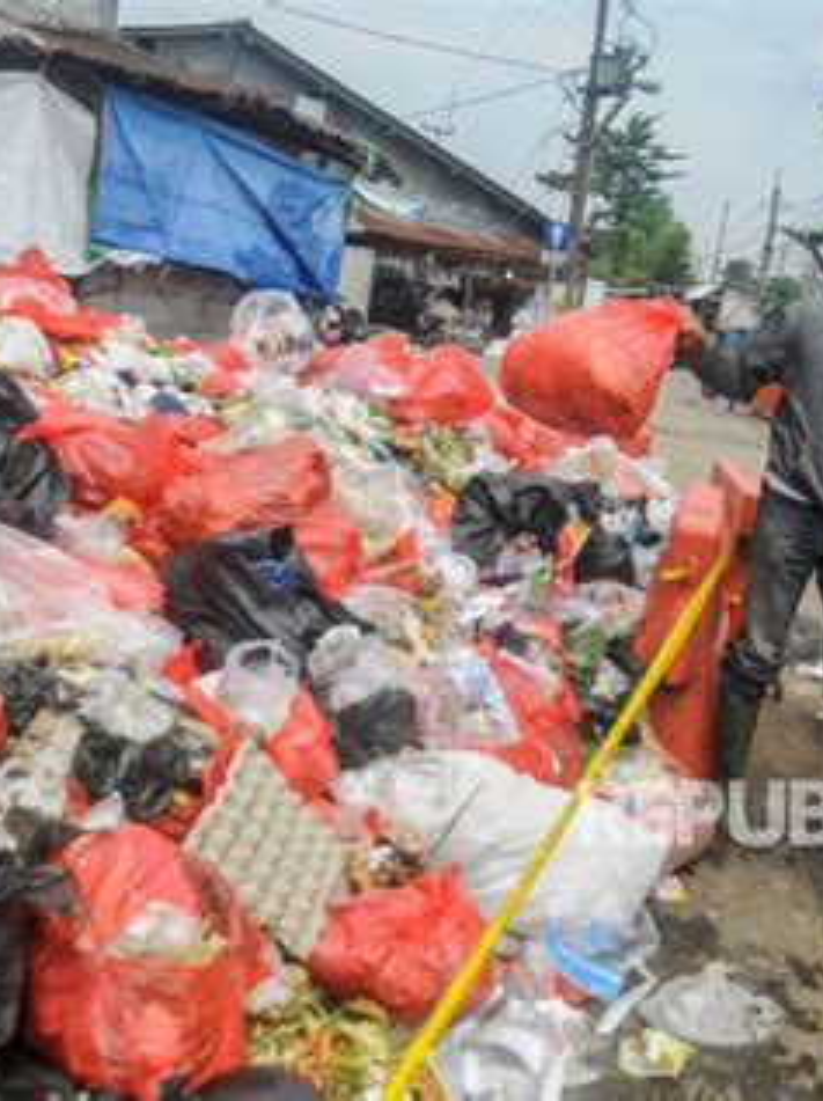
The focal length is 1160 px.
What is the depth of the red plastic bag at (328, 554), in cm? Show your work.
Opposite edges: (311, 509), (356, 584)
Actual size ~ 30.8 cm
Size in pixels = sqrt((356 - 311)**2 + (584 - 509)**2) = 87 px
Depth = focal length * actual size / size in pixels = 1160 * 30.8 / 87 = 410.7 cm
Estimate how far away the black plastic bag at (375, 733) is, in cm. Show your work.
Opposite edges: (334, 742), (418, 708)
Actual size ~ 23.8 cm
Size in pixels = sqrt((418 - 334)**2 + (742 - 708)**2) = 91 px
Depth = focal length * actual size / size in pixels = 1160 * 23.8 / 91 = 303.4 cm
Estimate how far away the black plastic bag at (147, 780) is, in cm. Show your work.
Opposite edges: (71, 771), (203, 771)
Actual size ~ 29.5 cm
Size in pixels = 203 - 71 = 132 px
Depth = focal length * actual size / size in pixels = 1160 * 29.5 / 132 = 259.2 cm
